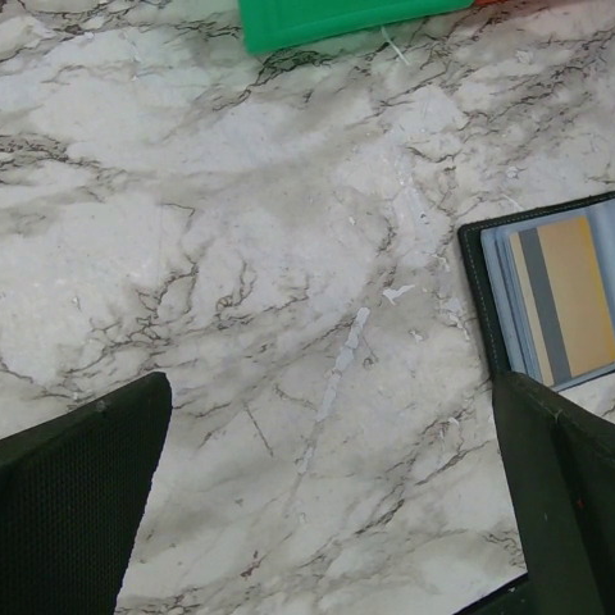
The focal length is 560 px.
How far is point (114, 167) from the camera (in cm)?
26.1
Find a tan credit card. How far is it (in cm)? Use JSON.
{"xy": [563, 291], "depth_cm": 30.7}
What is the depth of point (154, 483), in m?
0.263
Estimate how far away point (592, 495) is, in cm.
9.0
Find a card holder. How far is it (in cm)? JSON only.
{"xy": [586, 268], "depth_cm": 31.3}
